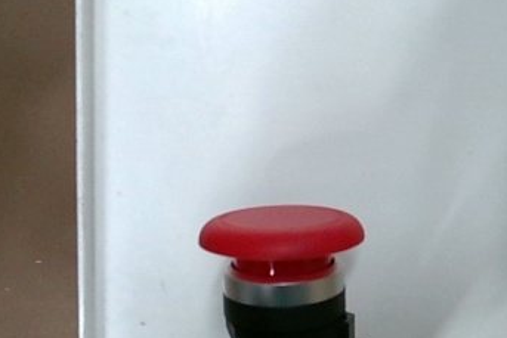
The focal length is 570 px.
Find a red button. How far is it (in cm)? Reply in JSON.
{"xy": [280, 244], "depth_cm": 13.0}
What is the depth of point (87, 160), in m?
0.181
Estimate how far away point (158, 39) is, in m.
0.181
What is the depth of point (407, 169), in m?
0.194
